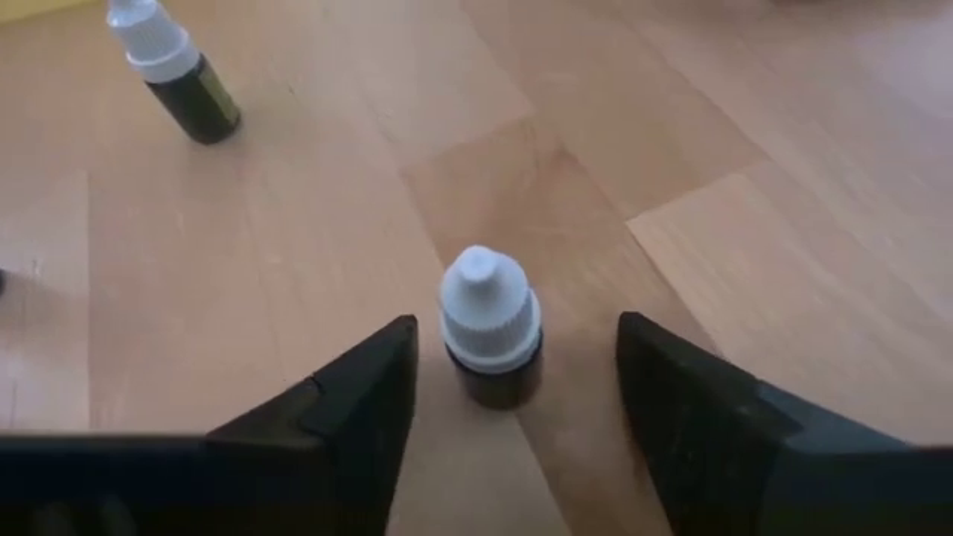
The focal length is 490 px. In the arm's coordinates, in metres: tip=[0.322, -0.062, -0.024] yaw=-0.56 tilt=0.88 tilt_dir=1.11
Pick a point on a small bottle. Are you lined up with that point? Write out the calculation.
Small bottle: pixel (489, 328)
Spot straight below the gripper: (521, 347)
Error right in the picture ≈ -0.005 m
Error up in the picture ≈ -0.008 m (as if seen from straight overhead; perspective puts the point's pixel above the landing spot)
Picture right, in the arm's axes = (cos(yaw), sin(yaw)) = (cos(-0.56), sin(-0.56)) = (0.847, -0.531)
Picture up, in the arm's axes = (-sin(yaw), cos(yaw)) = (0.531, 0.847)
Move = error right × picture right + error up × picture up = -0.005 × (0.847, -0.531) + (-0.008) × (0.531, 0.847) = (-0.008, -0.004) m
New position = tip + move = (0.322, -0.062) + (-0.008, -0.004) = (0.314, -0.066) m
Length of the move = √((-0.008)² + (-0.004)²) = 0.009 m
Lined up (within 0.02 m)? 0.009 < 0.02, so yes
